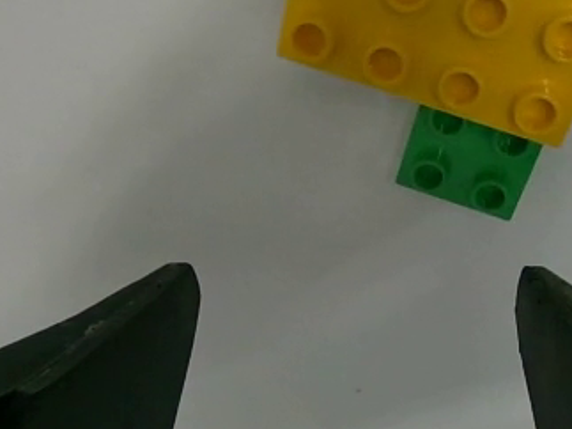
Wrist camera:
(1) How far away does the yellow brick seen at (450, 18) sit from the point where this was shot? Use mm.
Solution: Roughly 131 millimetres from the viewpoint.
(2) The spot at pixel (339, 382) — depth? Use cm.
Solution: Roughly 23.4 centimetres from the viewpoint.
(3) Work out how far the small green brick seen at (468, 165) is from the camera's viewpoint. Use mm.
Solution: Close to 167 millimetres.
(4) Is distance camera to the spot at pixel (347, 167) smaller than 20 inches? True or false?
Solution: true
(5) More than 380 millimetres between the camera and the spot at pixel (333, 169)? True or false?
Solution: false
